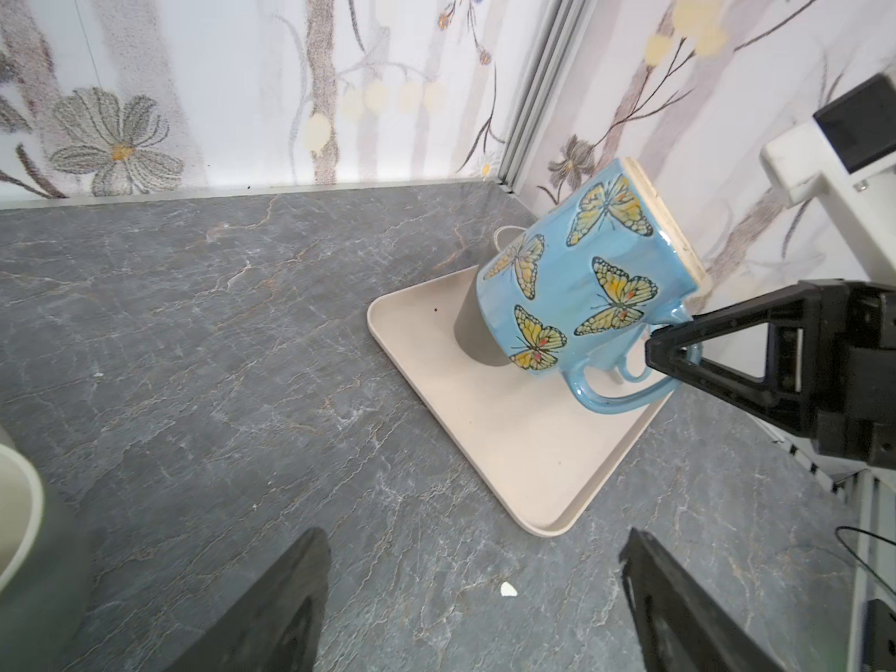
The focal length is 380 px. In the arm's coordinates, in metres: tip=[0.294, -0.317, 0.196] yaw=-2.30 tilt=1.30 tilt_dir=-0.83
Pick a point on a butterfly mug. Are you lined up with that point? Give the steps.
Butterfly mug: at (597, 276)
Spot straight below the gripper: (366, 668)
Offset right in the image ≈ 0.071 m
Offset up in the image ≈ 0.138 m
Image right, in the arm's axes = (cos(yaw), sin(yaw)) = (cos(-2.30), sin(-2.30)) = (-0.666, -0.746)
Image up, in the arm's axes = (-sin(yaw), cos(yaw)) = (0.746, -0.666)
Move = offset right * image right + offset up * image up = 0.071 * (-0.666, -0.746) + 0.138 * (0.746, -0.666) = (0.056, -0.145) m
Goal = tip + move = (0.294, -0.317) + (0.056, -0.145) = (0.350, -0.462) m
Distance to move = sqrt(0.056^2 + (-0.145)^2) = 0.155 m
Lined up (within 0.02 m)? 0.155 >= 0.02, so no
